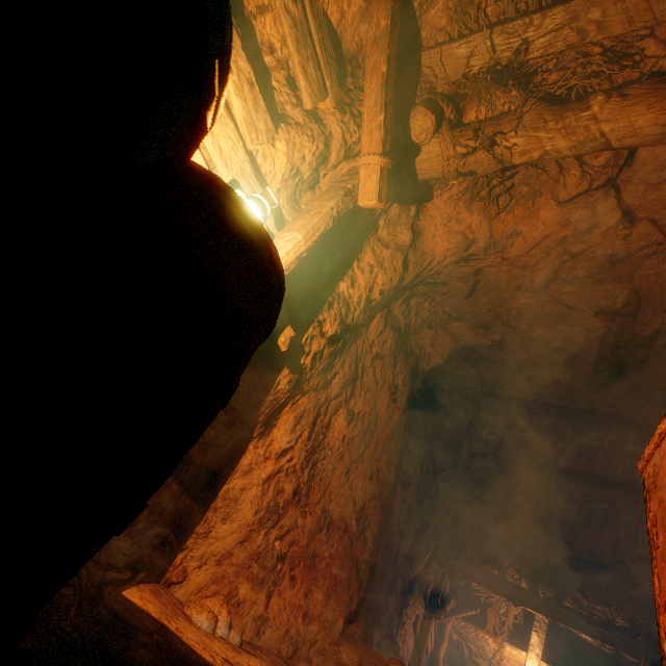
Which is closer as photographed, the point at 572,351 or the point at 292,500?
the point at 292,500

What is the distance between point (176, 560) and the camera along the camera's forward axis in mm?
2611

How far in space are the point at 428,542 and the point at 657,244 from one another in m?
7.14

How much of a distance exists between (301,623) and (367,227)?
3951mm

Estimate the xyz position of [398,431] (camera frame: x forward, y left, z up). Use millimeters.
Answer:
(5125, -1001, -1513)

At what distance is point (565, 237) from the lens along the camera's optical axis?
3.69m

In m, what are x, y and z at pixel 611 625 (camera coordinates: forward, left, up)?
(6.46, -5.40, -5.69)

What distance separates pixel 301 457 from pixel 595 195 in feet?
13.1

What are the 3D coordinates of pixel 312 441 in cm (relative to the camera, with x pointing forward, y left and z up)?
(364, 22, -119)

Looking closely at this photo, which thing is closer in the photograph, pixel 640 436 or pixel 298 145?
pixel 298 145

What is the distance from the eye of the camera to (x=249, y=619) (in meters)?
2.89

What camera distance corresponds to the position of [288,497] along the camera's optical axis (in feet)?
11.0

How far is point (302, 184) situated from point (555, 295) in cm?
356

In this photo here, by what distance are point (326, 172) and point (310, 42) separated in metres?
0.81

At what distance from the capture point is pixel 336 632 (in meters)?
3.36

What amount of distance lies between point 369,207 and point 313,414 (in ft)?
7.05

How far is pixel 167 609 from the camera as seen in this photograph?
80.7 inches

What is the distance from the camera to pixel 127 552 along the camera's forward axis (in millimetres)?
2186

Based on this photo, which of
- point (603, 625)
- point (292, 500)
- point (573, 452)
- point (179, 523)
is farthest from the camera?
point (603, 625)

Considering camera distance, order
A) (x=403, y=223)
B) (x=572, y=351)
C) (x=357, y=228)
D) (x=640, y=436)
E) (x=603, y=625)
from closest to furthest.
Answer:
(x=357, y=228) → (x=403, y=223) → (x=572, y=351) → (x=640, y=436) → (x=603, y=625)

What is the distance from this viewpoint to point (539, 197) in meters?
3.54

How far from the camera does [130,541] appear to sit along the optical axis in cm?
219
